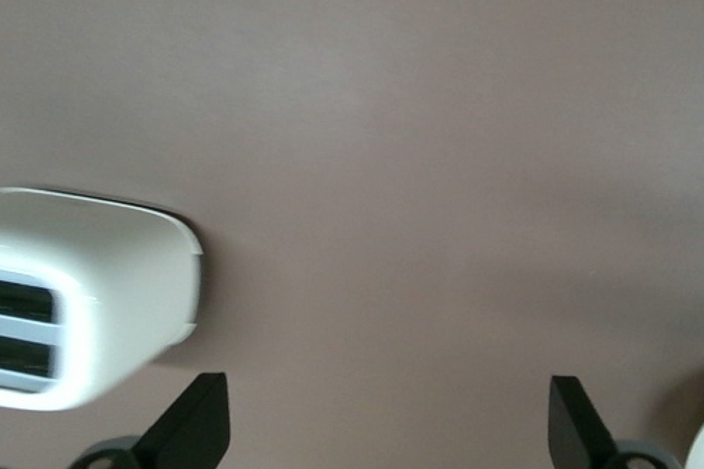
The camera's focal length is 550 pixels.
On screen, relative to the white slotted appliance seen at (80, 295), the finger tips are lower.
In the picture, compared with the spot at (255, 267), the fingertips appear lower.
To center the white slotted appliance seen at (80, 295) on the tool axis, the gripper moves 9.0 inches to the left and 0.8 inches down.
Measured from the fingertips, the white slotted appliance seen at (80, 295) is 12.2 inches away.
